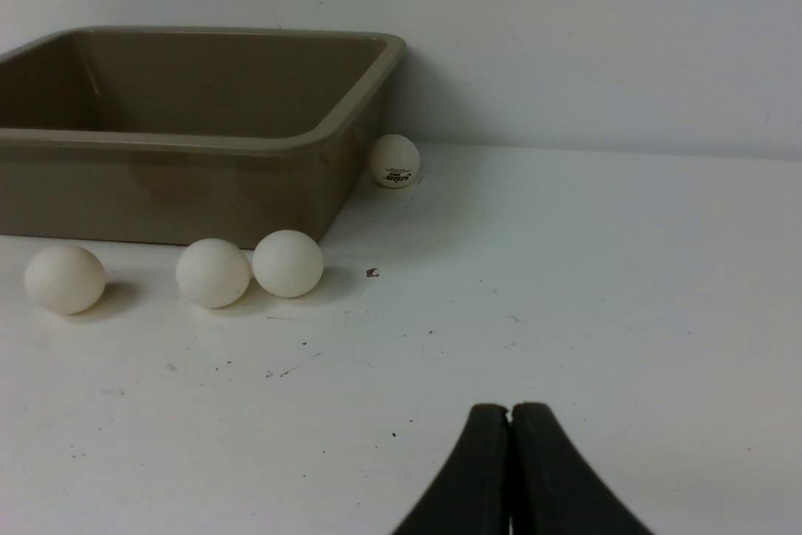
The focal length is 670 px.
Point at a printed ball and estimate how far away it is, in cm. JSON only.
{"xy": [395, 161], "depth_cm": 50.9}
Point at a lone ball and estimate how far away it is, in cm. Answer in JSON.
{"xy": [64, 279], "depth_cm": 38.1}
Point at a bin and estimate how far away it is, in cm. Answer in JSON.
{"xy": [185, 194], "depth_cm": 42.0}
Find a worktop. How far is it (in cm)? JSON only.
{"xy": [667, 313], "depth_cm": 39.2}
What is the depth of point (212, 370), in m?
0.358
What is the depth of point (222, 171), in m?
0.401
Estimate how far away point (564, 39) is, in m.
0.542
